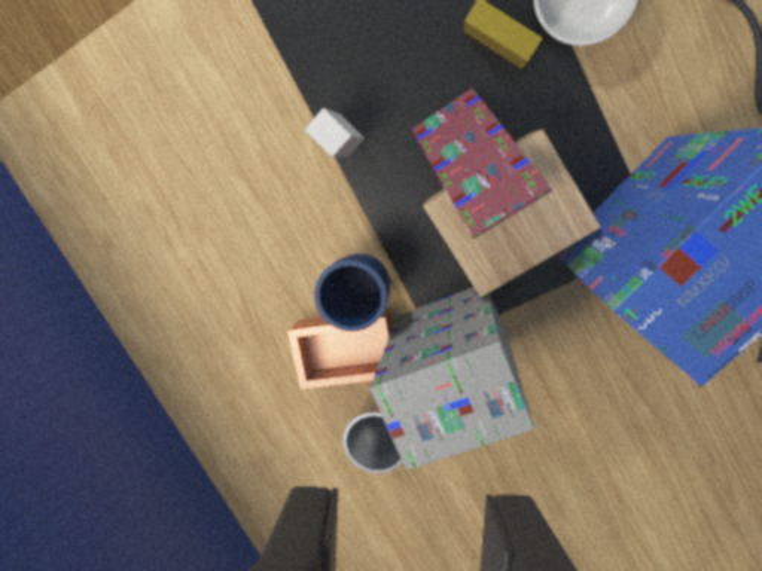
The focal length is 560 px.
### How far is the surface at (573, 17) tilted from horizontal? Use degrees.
About 1 deg

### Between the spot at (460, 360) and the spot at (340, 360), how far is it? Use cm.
About 24.8 centimetres

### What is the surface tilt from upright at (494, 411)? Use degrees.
About 90 deg

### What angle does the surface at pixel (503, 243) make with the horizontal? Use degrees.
About 0 deg

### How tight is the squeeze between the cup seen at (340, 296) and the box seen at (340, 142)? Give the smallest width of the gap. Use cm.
About 9.6 centimetres

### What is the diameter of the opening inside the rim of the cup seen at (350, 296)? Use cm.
About 6.0 centimetres

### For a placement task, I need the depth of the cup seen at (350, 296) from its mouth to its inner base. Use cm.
About 9.0 centimetres

